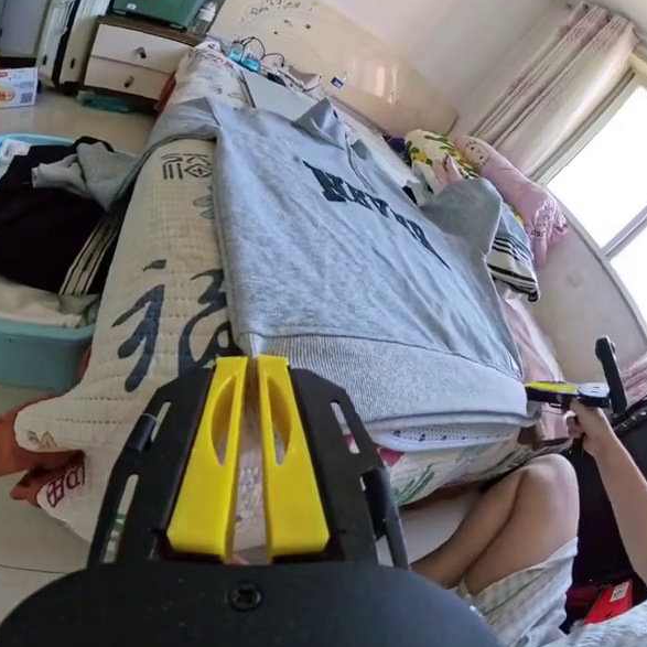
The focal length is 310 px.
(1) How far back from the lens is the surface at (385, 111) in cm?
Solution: 229.4cm
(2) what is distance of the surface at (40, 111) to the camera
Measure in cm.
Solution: 93.4cm
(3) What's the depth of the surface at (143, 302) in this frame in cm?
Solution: 19.5cm
